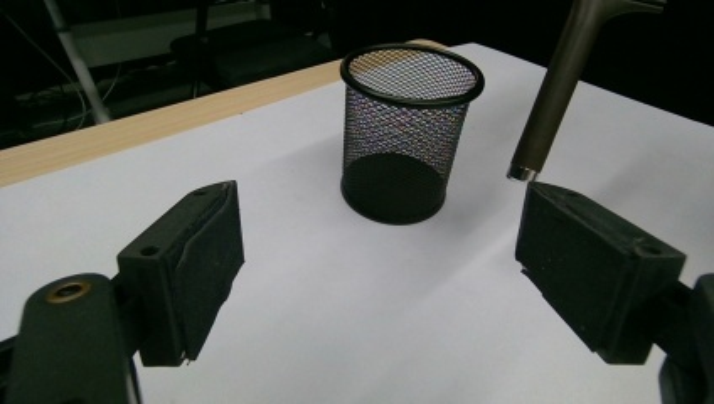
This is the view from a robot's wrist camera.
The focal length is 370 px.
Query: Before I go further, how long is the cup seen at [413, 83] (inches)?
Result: around 5.0 in
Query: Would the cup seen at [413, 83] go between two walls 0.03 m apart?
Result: nope
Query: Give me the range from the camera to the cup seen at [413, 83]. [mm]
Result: around 275 mm
